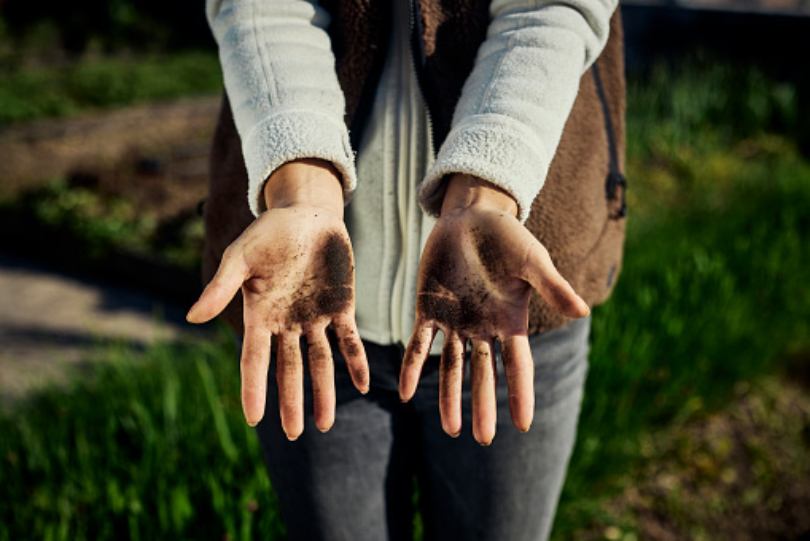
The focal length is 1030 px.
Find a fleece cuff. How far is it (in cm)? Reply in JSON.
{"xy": [489, 161], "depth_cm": 81.3}
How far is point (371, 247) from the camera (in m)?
0.910
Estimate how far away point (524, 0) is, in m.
0.840
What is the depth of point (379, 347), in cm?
91.8
